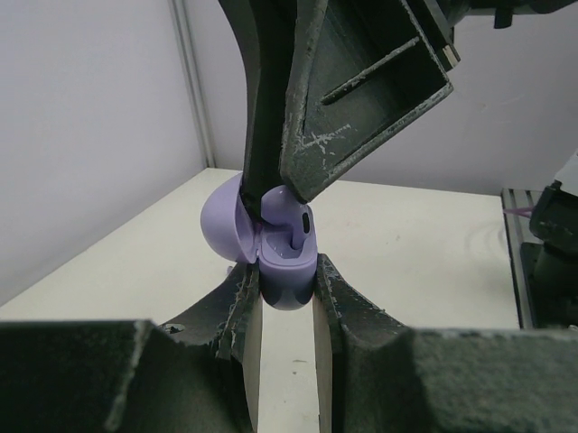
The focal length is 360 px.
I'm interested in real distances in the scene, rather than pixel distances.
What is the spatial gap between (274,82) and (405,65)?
53 mm

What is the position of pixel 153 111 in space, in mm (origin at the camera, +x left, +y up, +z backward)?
(305, 245, -795)

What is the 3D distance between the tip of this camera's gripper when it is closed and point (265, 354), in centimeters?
30.9

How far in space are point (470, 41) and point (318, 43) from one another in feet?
2.120

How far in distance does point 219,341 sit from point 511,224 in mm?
677

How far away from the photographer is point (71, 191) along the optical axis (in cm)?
64.3

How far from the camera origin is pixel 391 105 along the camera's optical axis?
13.9cm

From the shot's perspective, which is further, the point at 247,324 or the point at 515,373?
the point at 247,324

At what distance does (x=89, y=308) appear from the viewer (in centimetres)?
51.5

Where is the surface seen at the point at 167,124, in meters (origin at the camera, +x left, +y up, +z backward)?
(0.289, 0.228, -0.837)

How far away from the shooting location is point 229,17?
172 millimetres

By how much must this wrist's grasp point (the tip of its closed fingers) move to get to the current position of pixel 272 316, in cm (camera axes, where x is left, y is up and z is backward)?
(2.3, -11.1, -32.4)

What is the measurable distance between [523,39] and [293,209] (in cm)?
68.9

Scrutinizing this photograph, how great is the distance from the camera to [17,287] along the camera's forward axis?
1.892 feet

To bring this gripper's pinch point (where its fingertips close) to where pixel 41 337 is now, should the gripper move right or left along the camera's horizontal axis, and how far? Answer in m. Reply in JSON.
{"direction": "left", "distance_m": 0.024}

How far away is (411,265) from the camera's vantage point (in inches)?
21.19

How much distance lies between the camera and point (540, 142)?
66.5 cm

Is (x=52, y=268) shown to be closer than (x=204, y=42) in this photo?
Yes

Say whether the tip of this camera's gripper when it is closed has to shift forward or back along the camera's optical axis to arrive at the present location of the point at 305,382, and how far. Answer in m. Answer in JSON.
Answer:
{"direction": "forward", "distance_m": 0.235}

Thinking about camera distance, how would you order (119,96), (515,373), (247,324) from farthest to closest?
(119,96) > (247,324) > (515,373)

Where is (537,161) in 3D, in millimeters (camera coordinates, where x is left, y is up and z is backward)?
(-483, 115, -681)

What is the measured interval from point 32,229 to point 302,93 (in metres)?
0.645

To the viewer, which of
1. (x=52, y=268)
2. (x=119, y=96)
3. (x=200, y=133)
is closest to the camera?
(x=52, y=268)

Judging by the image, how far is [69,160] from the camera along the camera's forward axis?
631 mm

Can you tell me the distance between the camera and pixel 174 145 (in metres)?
0.869

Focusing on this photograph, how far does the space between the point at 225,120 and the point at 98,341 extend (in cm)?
93.6
